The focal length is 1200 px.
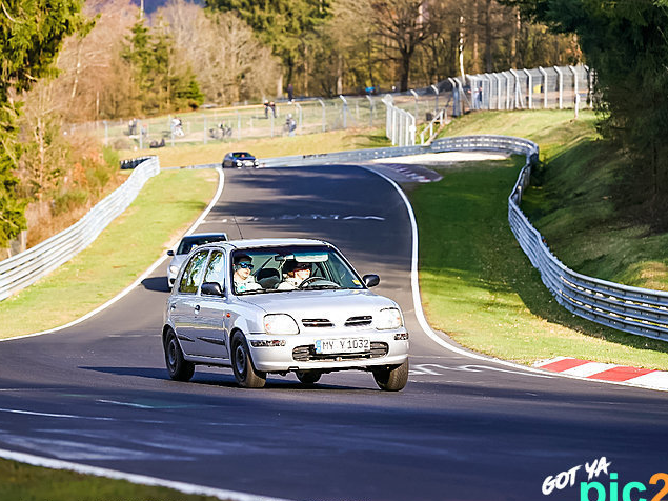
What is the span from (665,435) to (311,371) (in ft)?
15.2

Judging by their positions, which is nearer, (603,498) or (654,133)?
(603,498)

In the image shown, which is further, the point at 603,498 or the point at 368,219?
the point at 368,219

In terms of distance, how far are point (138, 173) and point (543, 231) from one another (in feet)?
84.5

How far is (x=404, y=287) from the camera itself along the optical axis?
110ft

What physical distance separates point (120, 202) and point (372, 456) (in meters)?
47.3

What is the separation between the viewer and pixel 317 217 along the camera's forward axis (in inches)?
1929

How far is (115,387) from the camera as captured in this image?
13639 millimetres

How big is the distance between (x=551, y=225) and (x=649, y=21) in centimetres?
1039

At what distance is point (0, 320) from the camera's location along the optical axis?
2997 cm

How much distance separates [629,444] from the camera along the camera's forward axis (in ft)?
29.8

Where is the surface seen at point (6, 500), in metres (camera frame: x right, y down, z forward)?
(-1.75, 1.34, 6.41)

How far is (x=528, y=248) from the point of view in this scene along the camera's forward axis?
3883 cm

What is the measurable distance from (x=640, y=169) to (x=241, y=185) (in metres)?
26.5

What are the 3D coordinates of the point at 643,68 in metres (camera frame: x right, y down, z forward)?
(9.67, -5.68, 37.68)

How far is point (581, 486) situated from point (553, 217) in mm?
39614

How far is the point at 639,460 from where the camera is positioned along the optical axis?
27.3 feet

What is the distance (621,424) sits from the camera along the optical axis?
34.2 feet

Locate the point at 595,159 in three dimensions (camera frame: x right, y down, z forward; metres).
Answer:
(11.67, -4.05, 53.67)

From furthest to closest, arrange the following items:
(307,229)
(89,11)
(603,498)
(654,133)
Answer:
1. (89,11)
2. (307,229)
3. (654,133)
4. (603,498)

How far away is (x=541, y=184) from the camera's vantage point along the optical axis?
56554 mm

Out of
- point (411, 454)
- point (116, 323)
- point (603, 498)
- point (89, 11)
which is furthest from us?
point (89, 11)

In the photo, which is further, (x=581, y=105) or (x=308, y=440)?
(x=581, y=105)
